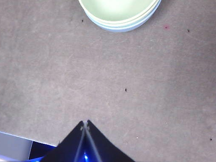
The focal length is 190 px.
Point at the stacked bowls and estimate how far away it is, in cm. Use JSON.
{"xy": [120, 7], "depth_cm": 36.5}
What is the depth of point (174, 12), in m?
0.35
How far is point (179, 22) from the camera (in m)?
0.34
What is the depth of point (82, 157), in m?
0.11
